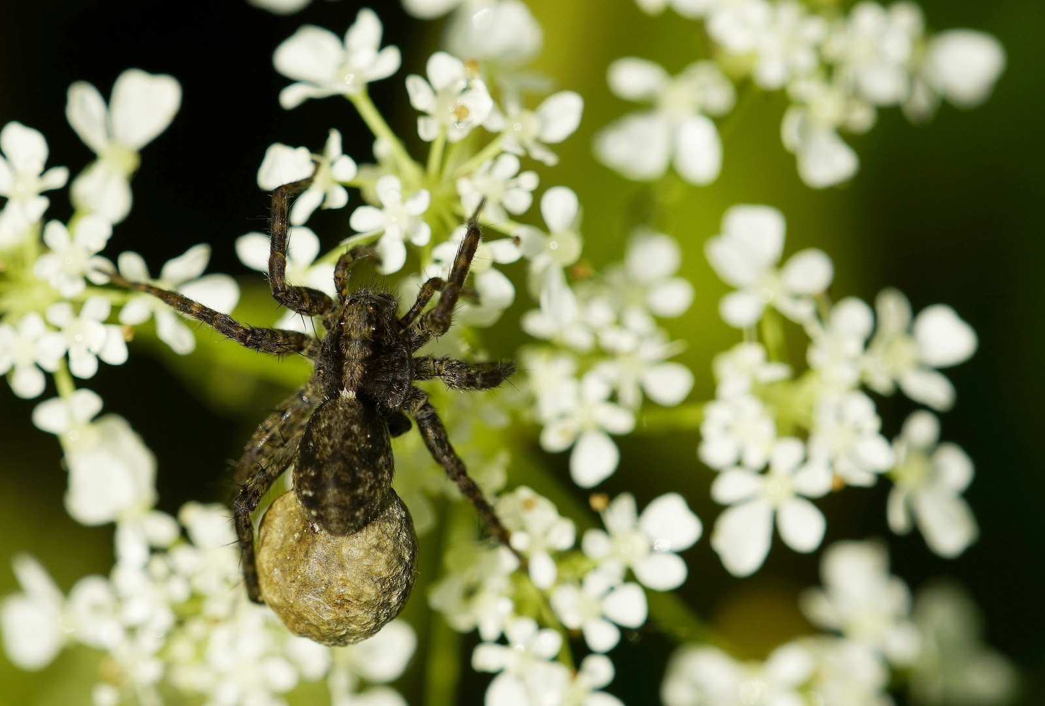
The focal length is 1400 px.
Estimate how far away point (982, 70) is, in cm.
4.5
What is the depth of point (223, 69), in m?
0.045
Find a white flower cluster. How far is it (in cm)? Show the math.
Location: (823, 403)
Opposite edges: (748, 205), (940, 554)
Size in pixels = sqrt((940 - 748)^2 + (554 - 205)^2) = 398 px
Real size: about 1.1 cm
Distance from the camera = focal length * real size / size in pixels = 1400 * 1.1 / 398 = 3.9 cm
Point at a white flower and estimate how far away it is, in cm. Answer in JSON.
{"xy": [118, 135], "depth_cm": 3.8}
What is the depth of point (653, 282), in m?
0.040
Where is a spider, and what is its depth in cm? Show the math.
Location: (349, 395)
Opposite edges: (308, 179), (321, 640)
Size in pixels = sqrt((321 - 308)^2 + (640 - 179)^2) = 461 px
Real size: about 1.2 cm
Distance from the camera = focal length * real size / size in pixels = 1400 * 1.2 / 461 = 3.6 cm
